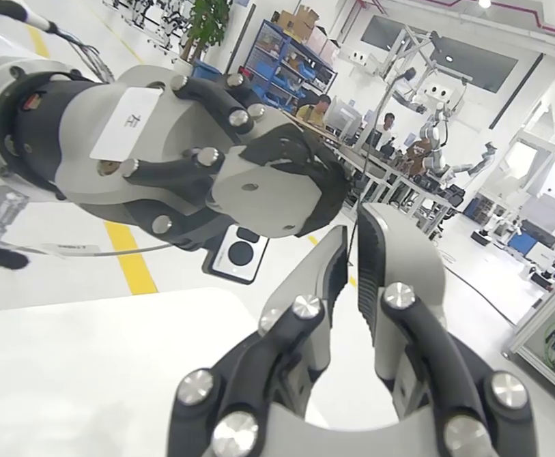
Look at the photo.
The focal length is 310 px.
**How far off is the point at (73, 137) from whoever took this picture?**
Looks like 16 cm.

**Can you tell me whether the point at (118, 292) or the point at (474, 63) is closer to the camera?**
That would be the point at (118, 292).

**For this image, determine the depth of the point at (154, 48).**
It's roughly 614 cm from the lens.

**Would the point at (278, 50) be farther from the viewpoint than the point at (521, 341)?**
Yes

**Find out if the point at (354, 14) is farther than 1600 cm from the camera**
No

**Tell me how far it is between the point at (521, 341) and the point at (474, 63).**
Roughly 593 cm.

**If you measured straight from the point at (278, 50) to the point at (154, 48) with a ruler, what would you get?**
They're about 246 cm apart.

